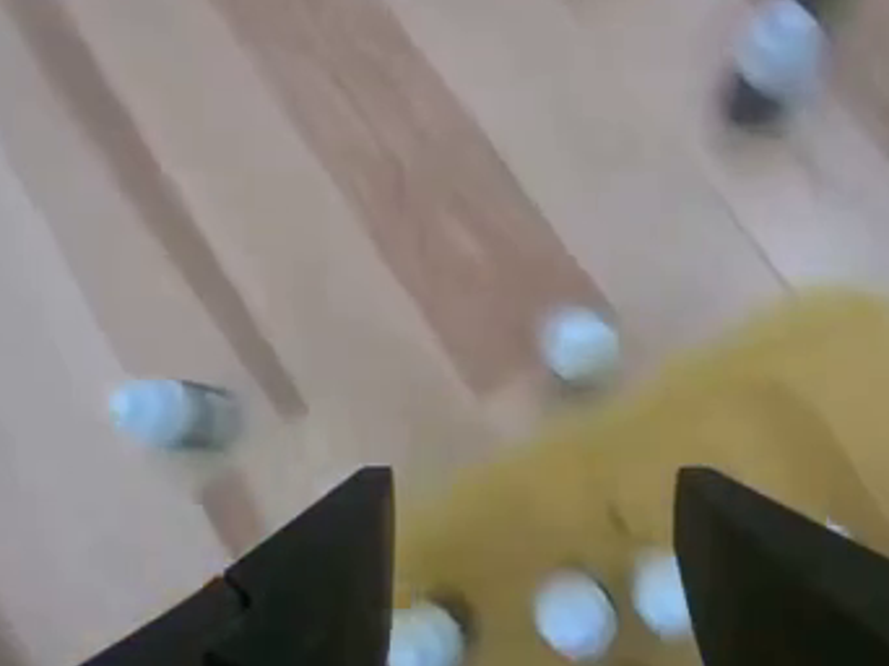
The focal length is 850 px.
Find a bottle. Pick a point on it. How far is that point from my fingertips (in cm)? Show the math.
Where the fingertips would meet: at (536, 496), depth ≈ 10.9 cm
Bottle: at (178, 414), depth ≈ 22.5 cm
Forward = object depth - fingertip depth = 22.5 - 10.9 = 11.6 cm
Right of the fingertips ≈ -8.4 cm
Down from the fingertips ≈ -0.2 cm
Straight-line distance = √(forward² + right² + down²) = √(11.6² + (-8.4)² + (-0.2)²) = 14.3 cm
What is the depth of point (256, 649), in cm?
6.2
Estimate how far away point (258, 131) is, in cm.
27.2
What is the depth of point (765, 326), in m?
0.235
